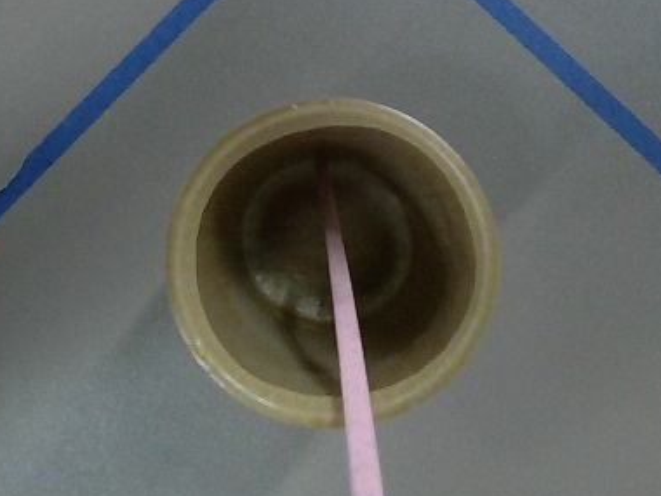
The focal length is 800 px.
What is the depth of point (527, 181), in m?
0.33
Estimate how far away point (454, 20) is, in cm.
33.2
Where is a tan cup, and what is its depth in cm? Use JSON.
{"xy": [247, 253], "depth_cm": 31.6}
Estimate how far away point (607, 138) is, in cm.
32.8
